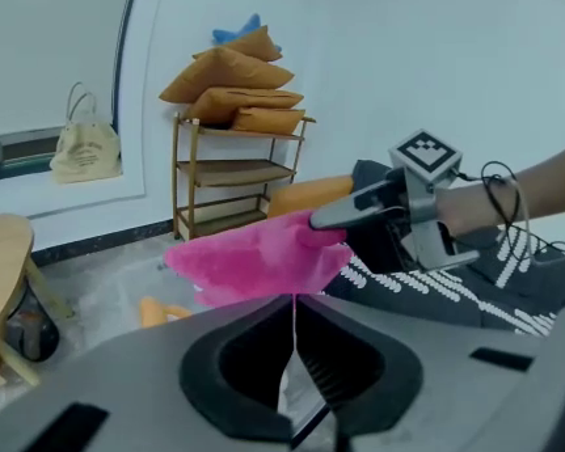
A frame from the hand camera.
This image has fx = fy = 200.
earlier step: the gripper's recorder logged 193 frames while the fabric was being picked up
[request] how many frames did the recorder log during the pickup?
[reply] it logged 193 frames during the pickup.
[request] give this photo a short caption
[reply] gripper holding up pink fabric
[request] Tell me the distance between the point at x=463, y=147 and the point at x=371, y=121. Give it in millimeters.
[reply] roughly 510 millimetres
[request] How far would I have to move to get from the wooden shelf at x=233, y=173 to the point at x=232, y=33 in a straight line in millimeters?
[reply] roughly 728 millimetres
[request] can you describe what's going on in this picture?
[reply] a person's arm with a hand-held gripper is holding a bright pink piece of fabric in a room with a shelf stacked with orange-brown cushions, a wooden stool or table and a dark cover with white stripes.
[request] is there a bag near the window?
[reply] yes, there's a cream-colored bag hanging by the window.
